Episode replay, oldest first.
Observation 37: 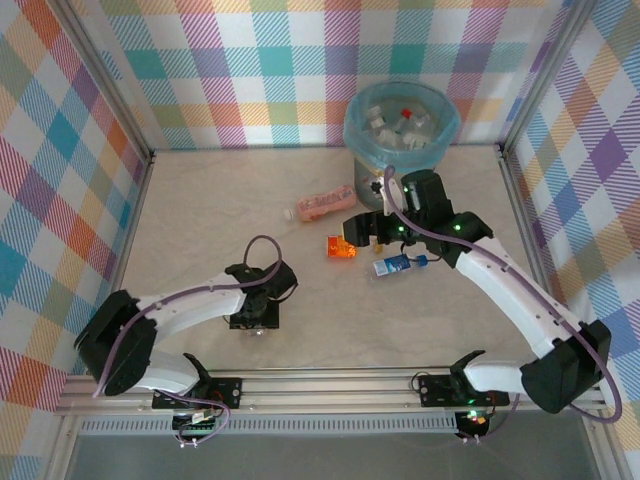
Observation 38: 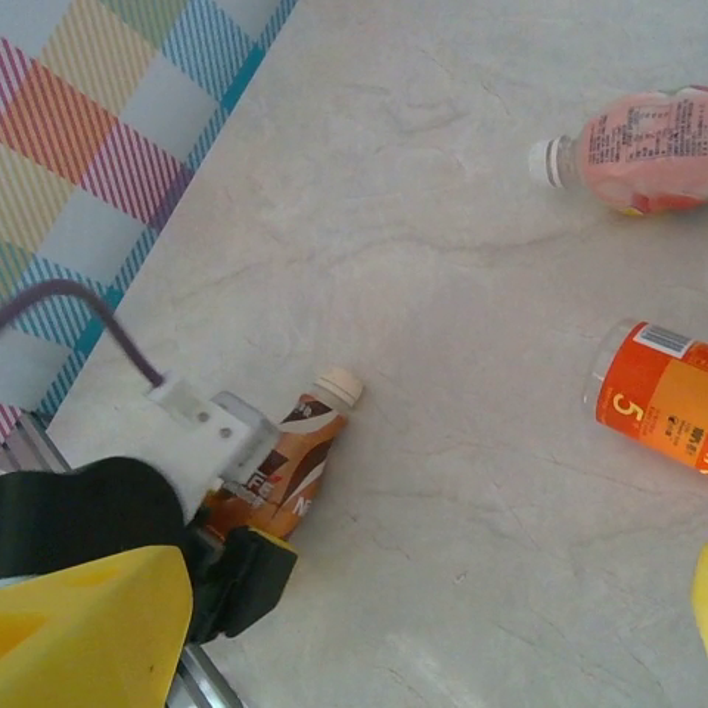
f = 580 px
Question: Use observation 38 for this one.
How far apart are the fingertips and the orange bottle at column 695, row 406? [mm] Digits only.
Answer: 204

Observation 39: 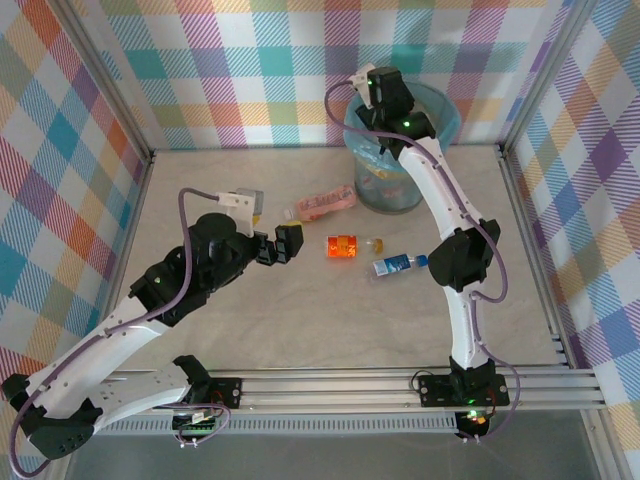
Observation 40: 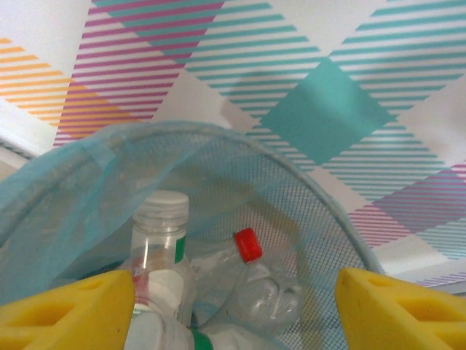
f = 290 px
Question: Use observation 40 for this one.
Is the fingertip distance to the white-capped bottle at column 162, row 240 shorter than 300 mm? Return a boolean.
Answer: true

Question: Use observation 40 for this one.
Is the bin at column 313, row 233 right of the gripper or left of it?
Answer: right

